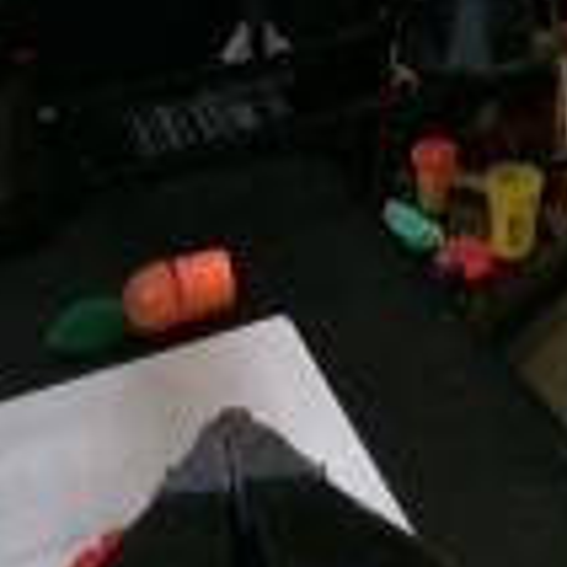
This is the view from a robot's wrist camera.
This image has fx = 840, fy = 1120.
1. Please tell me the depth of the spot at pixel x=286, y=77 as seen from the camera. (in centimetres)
92.7 centimetres
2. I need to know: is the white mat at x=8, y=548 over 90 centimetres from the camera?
nope
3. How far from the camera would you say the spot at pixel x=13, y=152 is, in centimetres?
66.5 centimetres
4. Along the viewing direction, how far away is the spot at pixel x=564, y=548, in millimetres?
406 millimetres
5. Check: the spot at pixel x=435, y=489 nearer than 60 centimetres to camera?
yep
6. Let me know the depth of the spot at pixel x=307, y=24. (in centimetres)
95.7 centimetres
